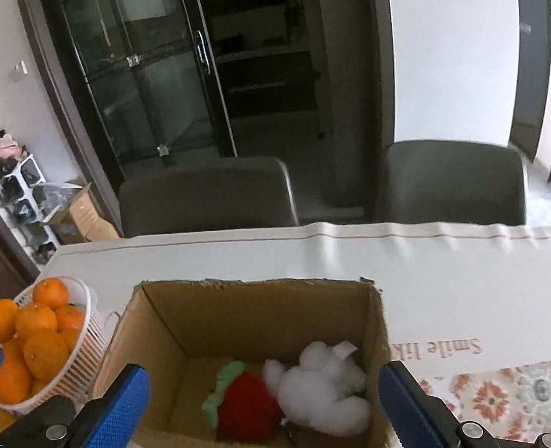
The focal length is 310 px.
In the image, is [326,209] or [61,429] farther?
[326,209]

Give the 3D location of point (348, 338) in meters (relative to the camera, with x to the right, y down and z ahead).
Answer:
(0.076, 0.115, 0.299)

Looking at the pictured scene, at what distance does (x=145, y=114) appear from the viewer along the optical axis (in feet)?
4.601

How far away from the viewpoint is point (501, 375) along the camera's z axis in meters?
0.291

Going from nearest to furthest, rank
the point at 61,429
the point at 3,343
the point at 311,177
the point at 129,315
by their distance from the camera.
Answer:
the point at 61,429 < the point at 129,315 < the point at 3,343 < the point at 311,177

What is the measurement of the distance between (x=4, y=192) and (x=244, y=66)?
2.387 meters

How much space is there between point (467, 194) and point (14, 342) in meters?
0.851

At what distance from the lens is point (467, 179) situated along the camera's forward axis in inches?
22.24

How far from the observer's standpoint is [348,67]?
1306mm

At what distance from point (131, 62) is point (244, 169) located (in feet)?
3.729

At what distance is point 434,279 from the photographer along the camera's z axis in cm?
43.4

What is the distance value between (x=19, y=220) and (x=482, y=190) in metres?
2.144

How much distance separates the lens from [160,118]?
1.417m

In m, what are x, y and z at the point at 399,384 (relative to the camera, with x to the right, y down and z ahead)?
(0.042, 0.051, 0.087)

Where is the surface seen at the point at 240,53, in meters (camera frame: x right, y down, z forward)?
(-0.314, -1.665, 2.694)

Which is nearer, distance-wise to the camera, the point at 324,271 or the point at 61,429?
the point at 61,429

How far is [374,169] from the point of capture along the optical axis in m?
1.622

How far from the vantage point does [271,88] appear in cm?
294.6

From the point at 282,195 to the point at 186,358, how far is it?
0.326 metres

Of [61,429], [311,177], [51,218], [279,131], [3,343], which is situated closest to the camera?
[61,429]

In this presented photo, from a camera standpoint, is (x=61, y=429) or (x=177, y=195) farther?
(x=177, y=195)

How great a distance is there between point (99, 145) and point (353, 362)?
169.6 cm

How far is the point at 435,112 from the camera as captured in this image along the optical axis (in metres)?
1.163
